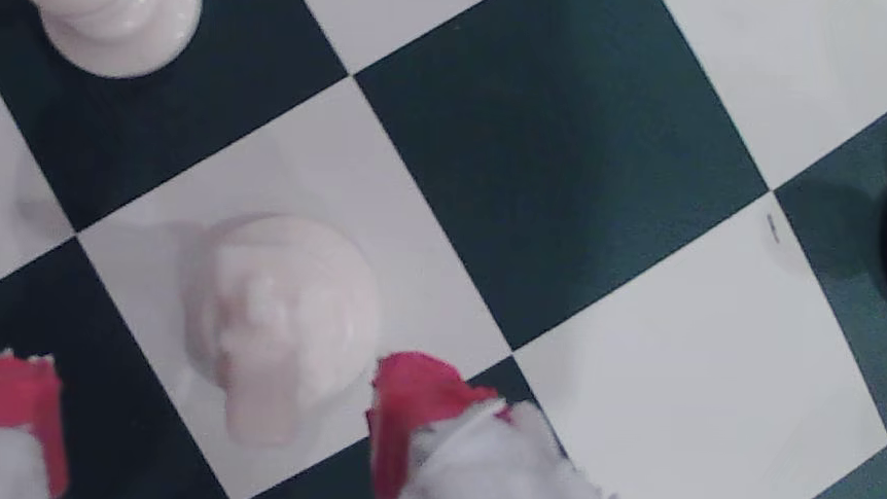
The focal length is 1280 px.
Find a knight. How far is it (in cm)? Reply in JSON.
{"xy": [275, 309], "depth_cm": 13.1}
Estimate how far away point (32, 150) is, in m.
0.14
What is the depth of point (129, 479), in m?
0.14
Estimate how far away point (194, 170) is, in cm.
14.2
